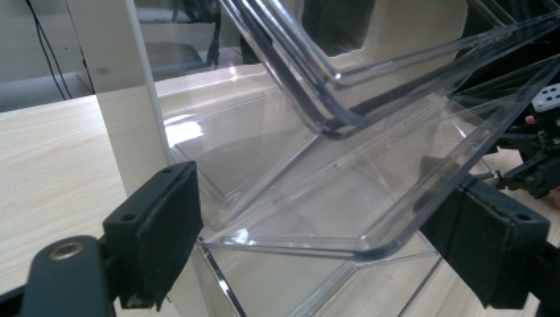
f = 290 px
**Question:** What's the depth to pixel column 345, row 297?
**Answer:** 235 mm

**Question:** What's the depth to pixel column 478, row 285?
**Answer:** 71 mm

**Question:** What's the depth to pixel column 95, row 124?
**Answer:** 373 mm

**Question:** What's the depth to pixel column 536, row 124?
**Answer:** 344 mm

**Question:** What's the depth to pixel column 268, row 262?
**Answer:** 250 mm

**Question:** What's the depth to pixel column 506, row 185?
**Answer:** 331 mm

